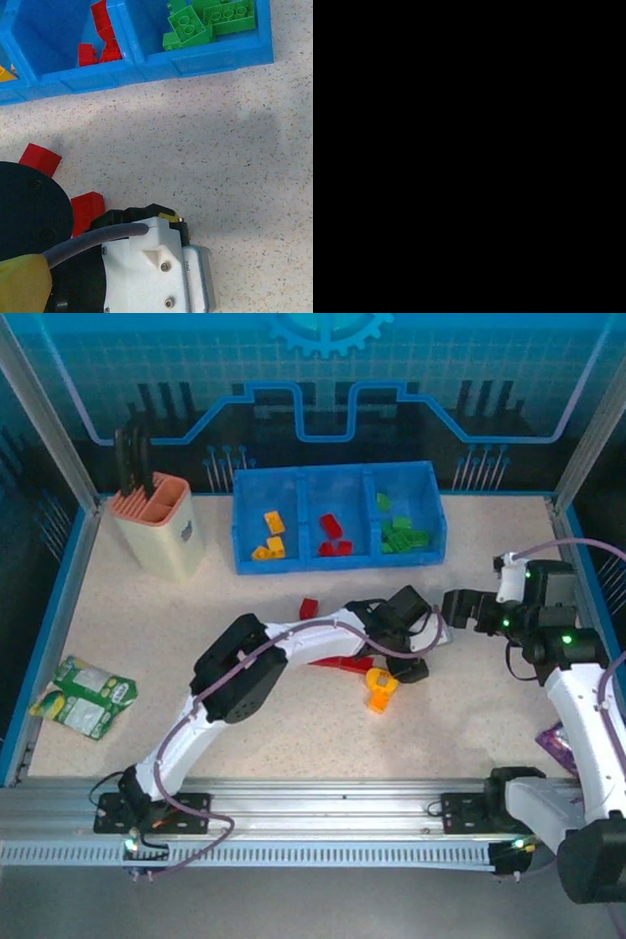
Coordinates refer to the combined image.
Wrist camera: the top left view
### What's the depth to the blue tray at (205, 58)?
0.319 metres.

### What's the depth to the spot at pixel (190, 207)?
0.318 metres.

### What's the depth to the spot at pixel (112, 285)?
0.201 metres.

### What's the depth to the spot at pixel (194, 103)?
0.365 metres.

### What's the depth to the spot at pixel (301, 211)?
0.270 metres.

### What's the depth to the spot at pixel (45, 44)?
0.418 metres.

